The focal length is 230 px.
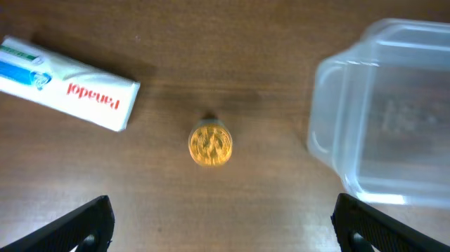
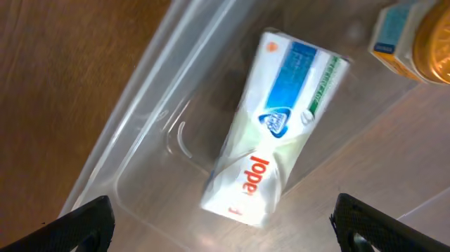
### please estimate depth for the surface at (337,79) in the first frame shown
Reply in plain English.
The depth is 0.26m.

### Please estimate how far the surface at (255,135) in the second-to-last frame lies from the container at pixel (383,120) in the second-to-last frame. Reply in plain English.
It's about 0.15m.

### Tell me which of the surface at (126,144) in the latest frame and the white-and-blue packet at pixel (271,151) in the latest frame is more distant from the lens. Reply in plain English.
It's the surface at (126,144) in the latest frame.

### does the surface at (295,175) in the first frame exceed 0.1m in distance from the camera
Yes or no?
yes

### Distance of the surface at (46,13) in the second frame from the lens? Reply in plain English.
Around 0.17m.

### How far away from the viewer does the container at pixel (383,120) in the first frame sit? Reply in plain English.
0.27m from the camera.

